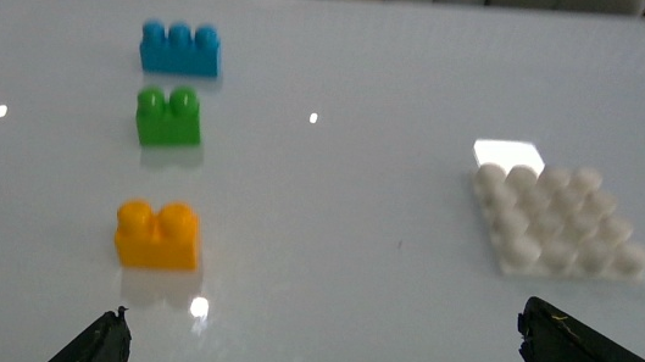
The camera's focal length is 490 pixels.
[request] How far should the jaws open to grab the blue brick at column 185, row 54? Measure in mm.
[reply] About 59 millimeters across.
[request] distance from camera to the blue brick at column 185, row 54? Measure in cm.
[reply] Estimated at 58.7 centimeters.
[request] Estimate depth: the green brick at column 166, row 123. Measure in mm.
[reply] Maybe 491 millimeters.
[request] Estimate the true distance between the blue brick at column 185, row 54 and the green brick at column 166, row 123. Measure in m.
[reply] They're about 0.138 meters apart.
